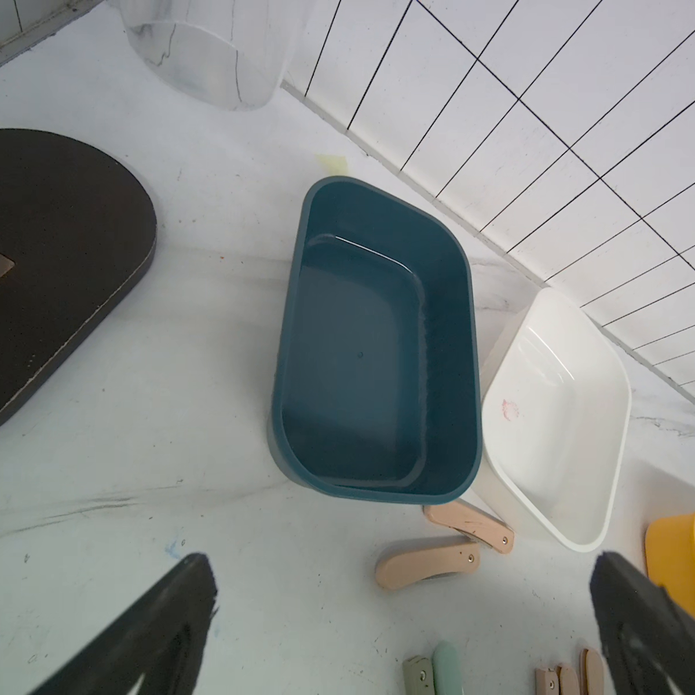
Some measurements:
The forward offset of the blue storage box at (376, 430) from the gripper's fingertips along the gripper's pointing direction is 206 mm.
To grasp the blue storage box at (376, 430), the jaws have to slide left.
